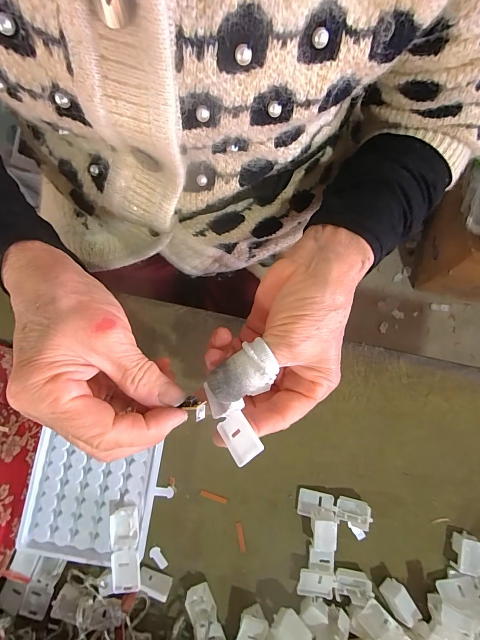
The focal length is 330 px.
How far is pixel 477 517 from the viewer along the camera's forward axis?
0.271 metres

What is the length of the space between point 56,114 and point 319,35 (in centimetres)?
14.7

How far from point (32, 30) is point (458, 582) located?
444 millimetres

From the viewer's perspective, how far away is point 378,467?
274 mm

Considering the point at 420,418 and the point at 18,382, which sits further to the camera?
the point at 420,418

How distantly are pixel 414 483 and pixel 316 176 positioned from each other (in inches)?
11.54

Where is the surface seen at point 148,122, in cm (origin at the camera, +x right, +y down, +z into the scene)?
(-4.8, -10.3, 17.0)

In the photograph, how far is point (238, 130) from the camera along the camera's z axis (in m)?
0.191

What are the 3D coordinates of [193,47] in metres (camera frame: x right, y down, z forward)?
(-0.021, -0.125, 0.150)

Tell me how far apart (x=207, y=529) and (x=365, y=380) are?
7.11 inches

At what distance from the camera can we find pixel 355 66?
169mm

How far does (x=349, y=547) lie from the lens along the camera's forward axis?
0.878ft

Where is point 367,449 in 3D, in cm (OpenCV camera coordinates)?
(10.8, 11.0, 27.6)

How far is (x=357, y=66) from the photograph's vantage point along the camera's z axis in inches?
6.64

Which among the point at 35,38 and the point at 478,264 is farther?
the point at 478,264

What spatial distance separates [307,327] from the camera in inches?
7.51

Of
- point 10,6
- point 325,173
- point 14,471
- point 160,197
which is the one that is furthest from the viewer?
point 325,173

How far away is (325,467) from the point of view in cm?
27.4

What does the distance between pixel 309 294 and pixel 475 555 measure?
9.90 inches

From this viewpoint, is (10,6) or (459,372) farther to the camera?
(459,372)

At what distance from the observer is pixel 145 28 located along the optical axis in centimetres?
13.5

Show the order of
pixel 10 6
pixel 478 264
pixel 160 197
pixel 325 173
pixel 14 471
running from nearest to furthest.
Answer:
1. pixel 10 6
2. pixel 160 197
3. pixel 14 471
4. pixel 325 173
5. pixel 478 264

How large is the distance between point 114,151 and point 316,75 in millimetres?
135
